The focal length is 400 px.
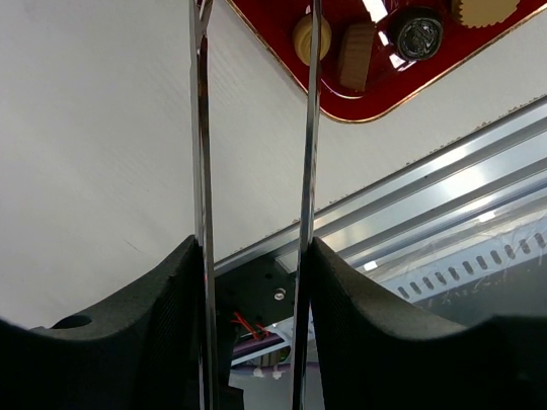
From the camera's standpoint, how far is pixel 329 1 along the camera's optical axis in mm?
212

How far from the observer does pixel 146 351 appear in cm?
6.6

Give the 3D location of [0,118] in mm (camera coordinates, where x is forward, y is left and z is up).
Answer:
(268, 191, 60)

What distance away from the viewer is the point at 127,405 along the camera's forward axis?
0.06m

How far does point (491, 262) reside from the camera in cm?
32.3

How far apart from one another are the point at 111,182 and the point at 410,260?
0.799 feet

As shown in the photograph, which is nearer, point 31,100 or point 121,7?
point 121,7

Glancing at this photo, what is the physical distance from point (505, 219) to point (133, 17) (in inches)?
11.35

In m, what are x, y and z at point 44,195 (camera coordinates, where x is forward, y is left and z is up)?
(0.309, 0.182, 0.007)

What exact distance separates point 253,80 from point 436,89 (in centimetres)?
11.1

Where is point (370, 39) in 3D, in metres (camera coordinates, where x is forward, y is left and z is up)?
(0.202, -0.050, 0.085)

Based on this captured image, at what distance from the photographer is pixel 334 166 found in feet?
0.91

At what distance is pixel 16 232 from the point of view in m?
0.34

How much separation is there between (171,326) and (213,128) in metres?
0.20

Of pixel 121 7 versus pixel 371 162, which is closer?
pixel 121 7

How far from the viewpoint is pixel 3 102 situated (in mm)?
260

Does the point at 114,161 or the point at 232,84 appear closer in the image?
the point at 232,84

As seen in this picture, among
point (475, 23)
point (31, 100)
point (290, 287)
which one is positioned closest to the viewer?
point (475, 23)

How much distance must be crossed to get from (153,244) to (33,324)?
199 millimetres

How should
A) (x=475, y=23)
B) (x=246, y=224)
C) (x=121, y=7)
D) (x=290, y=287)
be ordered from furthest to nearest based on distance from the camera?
(x=290, y=287) → (x=246, y=224) → (x=121, y=7) → (x=475, y=23)

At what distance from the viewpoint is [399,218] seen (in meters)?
0.30

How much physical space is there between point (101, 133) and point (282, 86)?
0.425ft

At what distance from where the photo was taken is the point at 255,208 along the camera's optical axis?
0.30m
